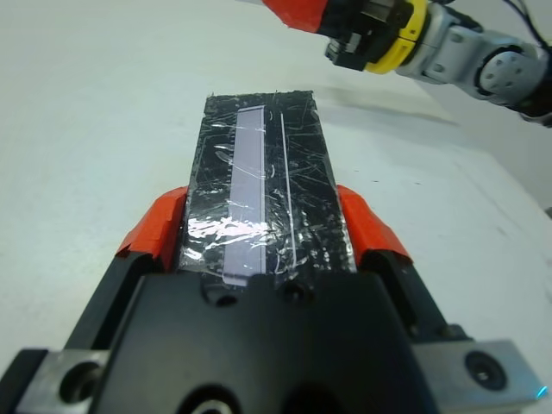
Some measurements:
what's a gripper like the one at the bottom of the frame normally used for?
It's normally used for grasping and holding objects so a robot can move them.
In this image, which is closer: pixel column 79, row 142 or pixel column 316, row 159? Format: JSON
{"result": "pixel column 316, row 159"}
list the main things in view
gripper, shiny wrapped item, second robot arm, table
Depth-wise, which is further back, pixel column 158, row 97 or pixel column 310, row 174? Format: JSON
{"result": "pixel column 158, row 97"}
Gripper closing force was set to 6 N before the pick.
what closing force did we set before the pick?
6 N
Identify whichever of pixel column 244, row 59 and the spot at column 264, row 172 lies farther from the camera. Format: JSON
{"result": "pixel column 244, row 59"}
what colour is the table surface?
The table surface is white.
